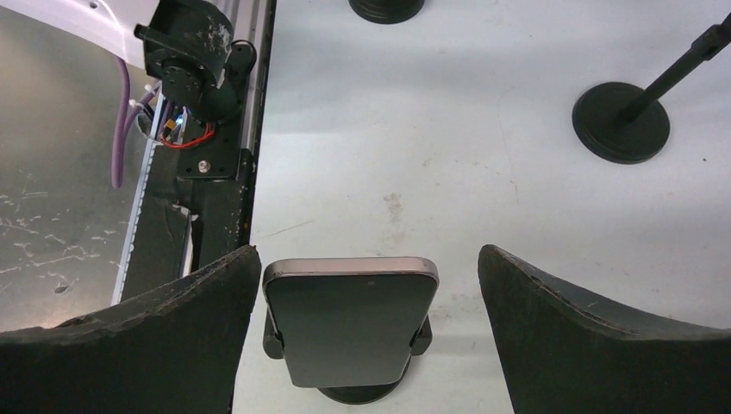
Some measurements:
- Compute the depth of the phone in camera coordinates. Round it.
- 6in
